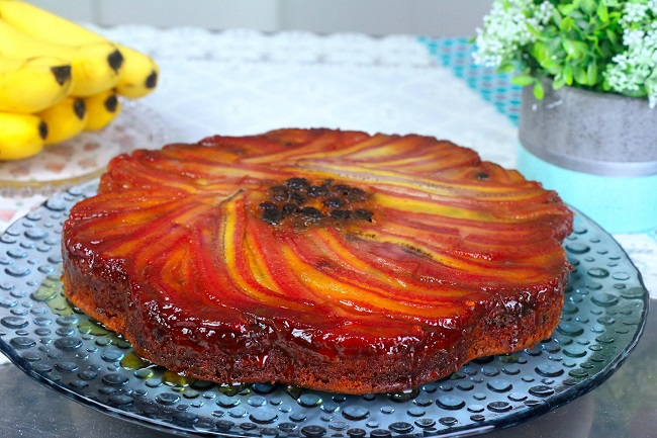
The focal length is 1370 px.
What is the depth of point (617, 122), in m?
0.821
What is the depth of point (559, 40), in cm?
80.4
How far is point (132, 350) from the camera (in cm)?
66.4
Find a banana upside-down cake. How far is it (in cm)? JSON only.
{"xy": [317, 258], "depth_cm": 68.5}
